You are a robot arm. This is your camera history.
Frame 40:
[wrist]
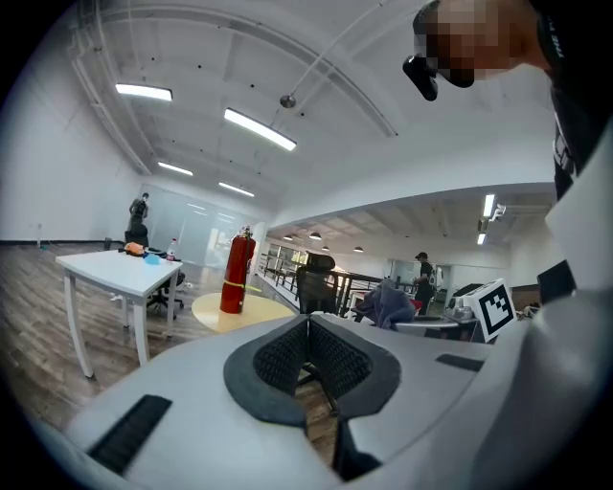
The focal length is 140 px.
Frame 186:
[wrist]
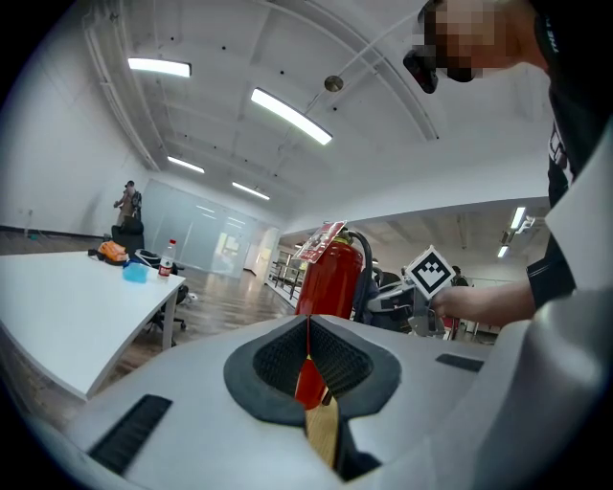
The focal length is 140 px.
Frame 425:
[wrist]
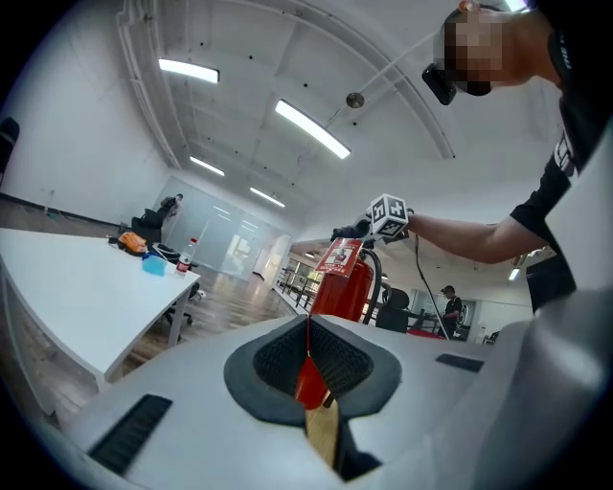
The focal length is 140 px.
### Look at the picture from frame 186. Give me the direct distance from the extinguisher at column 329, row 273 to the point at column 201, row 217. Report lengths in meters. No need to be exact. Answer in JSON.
{"answer_m": 5.6}

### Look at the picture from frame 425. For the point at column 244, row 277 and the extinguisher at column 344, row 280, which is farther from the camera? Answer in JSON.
{"answer": "point at column 244, row 277"}

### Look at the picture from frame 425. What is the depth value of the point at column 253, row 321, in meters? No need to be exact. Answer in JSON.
{"answer_m": 2.2}

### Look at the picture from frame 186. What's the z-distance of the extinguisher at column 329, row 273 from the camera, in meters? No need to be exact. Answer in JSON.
{"answer_m": 0.3}

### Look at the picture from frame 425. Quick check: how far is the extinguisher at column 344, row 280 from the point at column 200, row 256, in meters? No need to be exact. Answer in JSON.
{"answer_m": 5.5}

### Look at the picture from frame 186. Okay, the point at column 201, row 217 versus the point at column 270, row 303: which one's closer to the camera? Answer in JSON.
{"answer": "point at column 270, row 303"}

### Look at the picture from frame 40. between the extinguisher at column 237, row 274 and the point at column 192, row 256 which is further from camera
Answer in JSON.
{"answer": "point at column 192, row 256"}

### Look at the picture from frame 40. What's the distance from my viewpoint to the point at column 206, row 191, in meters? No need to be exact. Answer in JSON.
{"answer_m": 4.8}

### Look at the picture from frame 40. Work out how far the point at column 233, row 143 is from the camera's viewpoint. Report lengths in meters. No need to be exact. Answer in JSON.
{"answer_m": 3.3}

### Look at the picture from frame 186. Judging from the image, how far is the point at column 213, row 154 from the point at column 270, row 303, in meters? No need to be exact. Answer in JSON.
{"answer_m": 4.8}

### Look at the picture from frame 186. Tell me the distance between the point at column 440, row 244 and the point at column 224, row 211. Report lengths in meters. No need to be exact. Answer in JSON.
{"answer_m": 8.2}

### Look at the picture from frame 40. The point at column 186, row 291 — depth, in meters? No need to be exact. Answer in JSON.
{"answer_m": 2.2}

